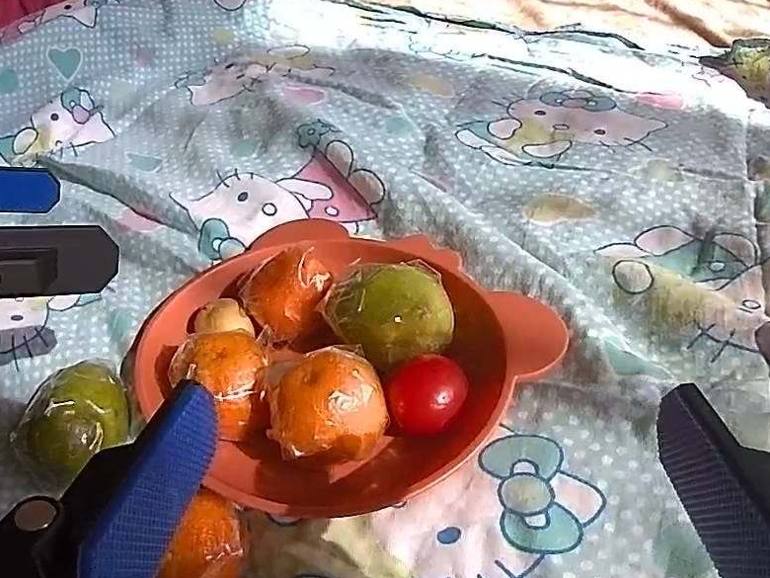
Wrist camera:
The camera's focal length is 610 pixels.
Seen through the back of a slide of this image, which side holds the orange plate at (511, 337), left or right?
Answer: left
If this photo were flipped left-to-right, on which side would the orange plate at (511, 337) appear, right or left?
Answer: left
